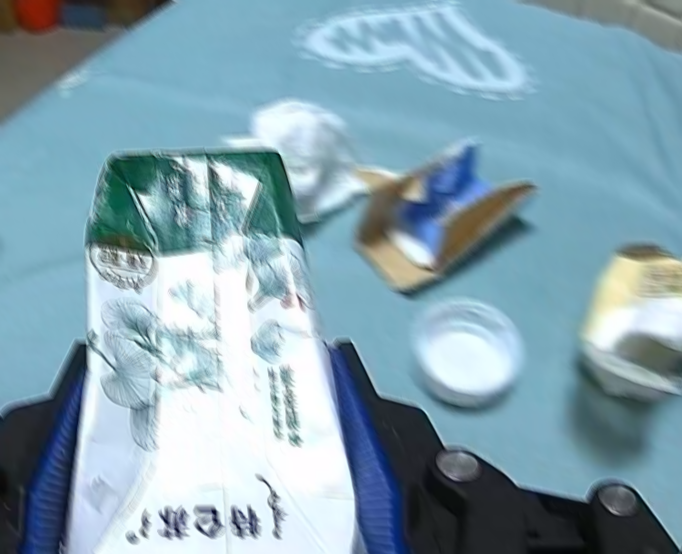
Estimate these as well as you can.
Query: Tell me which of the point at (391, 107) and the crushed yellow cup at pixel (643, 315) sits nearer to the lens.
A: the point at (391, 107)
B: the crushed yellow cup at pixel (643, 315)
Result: B
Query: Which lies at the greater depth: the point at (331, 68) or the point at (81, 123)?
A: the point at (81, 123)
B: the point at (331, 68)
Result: B
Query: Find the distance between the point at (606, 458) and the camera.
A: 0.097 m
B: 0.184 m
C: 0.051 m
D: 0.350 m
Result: B
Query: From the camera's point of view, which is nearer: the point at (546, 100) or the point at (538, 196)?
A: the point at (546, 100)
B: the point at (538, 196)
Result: B
